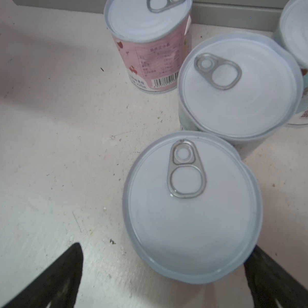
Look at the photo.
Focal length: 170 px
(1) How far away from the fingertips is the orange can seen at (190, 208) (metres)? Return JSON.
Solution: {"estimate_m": 0.028}
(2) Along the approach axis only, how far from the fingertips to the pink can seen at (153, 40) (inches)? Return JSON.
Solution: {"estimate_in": 3.6}
